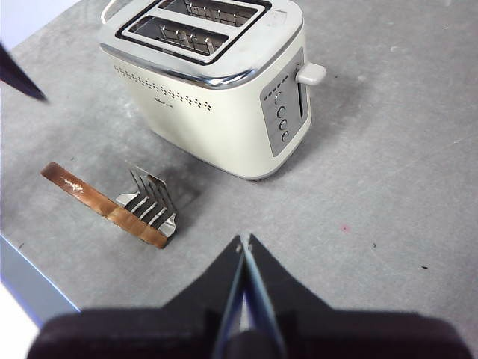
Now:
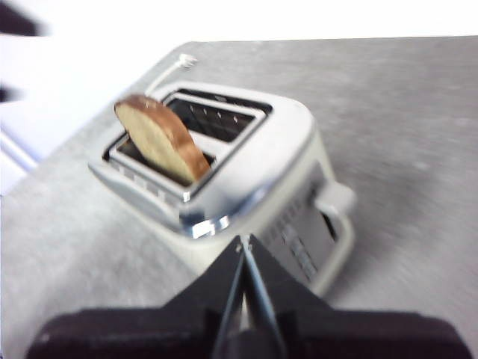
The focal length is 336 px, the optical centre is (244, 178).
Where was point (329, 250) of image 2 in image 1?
[297, 124]
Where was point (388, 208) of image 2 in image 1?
[336, 106]
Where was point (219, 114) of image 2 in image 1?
[219, 12]
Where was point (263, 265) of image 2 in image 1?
on the gripper
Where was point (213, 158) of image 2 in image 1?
[226, 37]
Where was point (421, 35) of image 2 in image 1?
out of view
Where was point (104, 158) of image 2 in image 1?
[116, 36]
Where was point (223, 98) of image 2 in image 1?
out of view
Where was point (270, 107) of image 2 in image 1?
[269, 3]
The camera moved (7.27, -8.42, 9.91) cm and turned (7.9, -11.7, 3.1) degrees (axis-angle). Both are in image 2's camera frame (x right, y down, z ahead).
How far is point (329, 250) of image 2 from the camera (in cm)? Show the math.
Same point in image 1: (297, 124)
Lens distortion: small
With the camera's turn undone = (297, 124) rotated by (-7.9, 11.7, -3.1) degrees = (368, 164)
Disparity in y = 164 − 250 = -86 px
Pixels from centre = 164 − 178 = -14 px
Depth = (focal length × move down − pixels from centre × move ahead) ÷ disparity = (336 × (-8.42) − (-14) × 9.91) ÷ (-86) = (-2829.12 − (-138.74)) ÷ (-86) = -2690.38 ÷ (-86) = 31.3 cm
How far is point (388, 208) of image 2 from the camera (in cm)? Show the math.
Same point in image 1: (336, 106)
Lens distortion: small
With the camera's turn undone = (336, 106) rotated by (-7.9, 11.7, -3.1) degrees = (409, 143)
Disparity in y = 143 − 208 = -65 px
Pixels from centre = 143 − 178 = -35 px
Depth = (focal length × move down − pixels from centre × move ahead) ÷ disparity = (336 × (-8.42) − (-35) × 9.91) ÷ (-65) = (-2829.12 − (-346.85)) ÷ (-65) = -2482.27 ÷ (-65) = 38.2 cm
